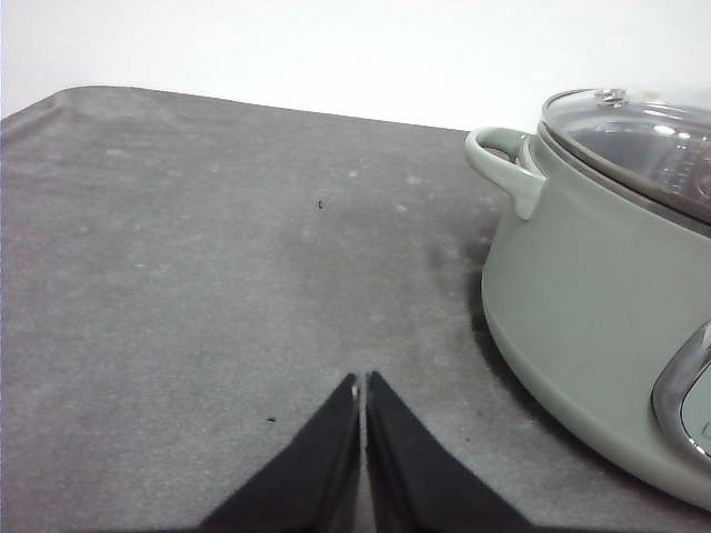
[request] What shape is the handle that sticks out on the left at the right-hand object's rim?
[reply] It is a rounded loop.
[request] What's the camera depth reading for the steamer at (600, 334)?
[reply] 22.3cm
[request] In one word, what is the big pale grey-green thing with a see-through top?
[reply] Cooker
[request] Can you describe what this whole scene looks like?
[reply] A pale grey-green cooker with a clear lid sits at the right on a dark grey surface. The rest of the surface is mostly bare apart from a couple of tiny dark specks, and the background is plain white. The dark tips of a gripper reach in from the bottom.
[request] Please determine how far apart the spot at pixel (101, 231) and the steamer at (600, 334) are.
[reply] 34.7cm
